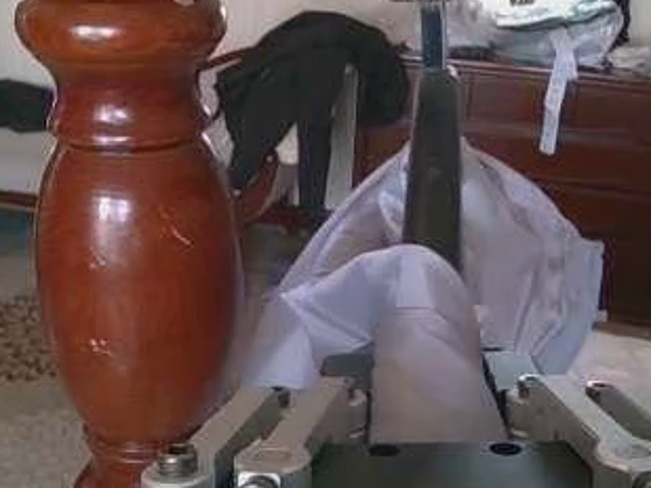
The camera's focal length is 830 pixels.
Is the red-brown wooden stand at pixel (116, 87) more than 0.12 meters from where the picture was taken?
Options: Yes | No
Yes
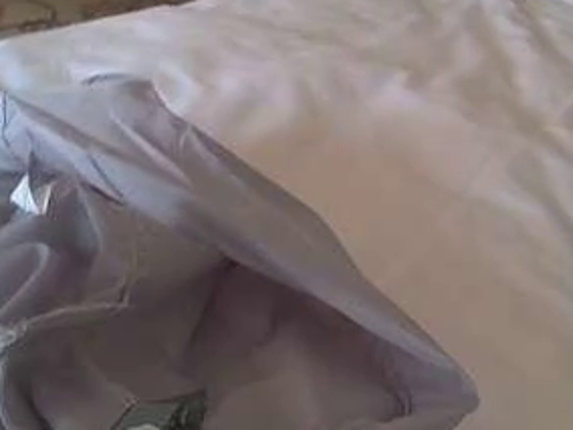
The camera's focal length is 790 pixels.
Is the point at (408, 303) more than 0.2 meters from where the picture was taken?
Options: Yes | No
Yes
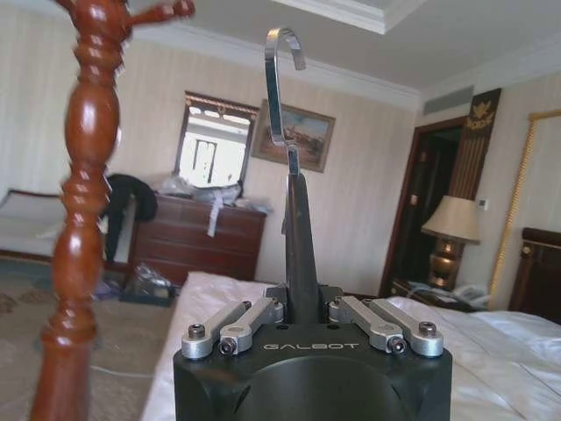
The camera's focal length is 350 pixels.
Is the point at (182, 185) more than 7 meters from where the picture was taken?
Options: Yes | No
No
